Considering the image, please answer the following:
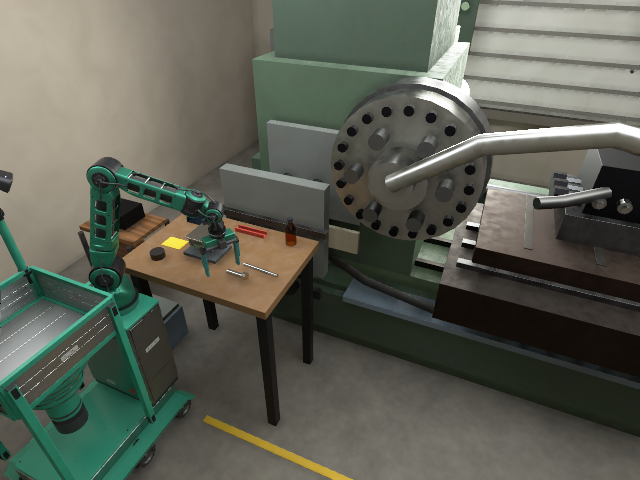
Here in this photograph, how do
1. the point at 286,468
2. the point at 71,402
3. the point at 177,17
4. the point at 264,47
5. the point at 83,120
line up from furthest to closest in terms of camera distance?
the point at 264,47 → the point at 177,17 → the point at 83,120 → the point at 286,468 → the point at 71,402

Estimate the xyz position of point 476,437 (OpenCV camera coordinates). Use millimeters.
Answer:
(821, 1036, 2182)

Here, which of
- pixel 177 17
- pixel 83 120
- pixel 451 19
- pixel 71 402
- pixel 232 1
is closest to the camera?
pixel 71 402

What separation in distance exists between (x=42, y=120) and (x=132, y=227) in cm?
105.7

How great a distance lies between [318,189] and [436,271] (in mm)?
935

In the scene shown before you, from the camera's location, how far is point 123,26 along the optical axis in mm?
3291

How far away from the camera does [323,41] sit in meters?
1.995

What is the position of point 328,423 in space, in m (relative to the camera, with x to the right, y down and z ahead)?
(0.046, 0.988, 2.241)

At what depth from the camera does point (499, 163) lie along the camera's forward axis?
4599 mm

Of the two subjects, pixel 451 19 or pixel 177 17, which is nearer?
pixel 451 19

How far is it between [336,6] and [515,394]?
88.83 inches

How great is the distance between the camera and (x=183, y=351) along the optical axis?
2636 mm

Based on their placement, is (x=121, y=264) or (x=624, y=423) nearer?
(x=121, y=264)

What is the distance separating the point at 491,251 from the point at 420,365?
977 millimetres

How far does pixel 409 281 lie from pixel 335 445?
0.975 meters

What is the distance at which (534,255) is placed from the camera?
1890 millimetres

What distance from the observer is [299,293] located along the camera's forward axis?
8.465 feet

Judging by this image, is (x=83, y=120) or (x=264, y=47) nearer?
(x=83, y=120)

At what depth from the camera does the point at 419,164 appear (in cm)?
152.4

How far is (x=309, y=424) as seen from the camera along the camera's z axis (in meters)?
2.236

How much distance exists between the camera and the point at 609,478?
2.016 meters

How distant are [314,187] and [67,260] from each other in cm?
241.0

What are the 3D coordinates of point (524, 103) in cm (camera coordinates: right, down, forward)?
(202.3, -135.0, 411.6)
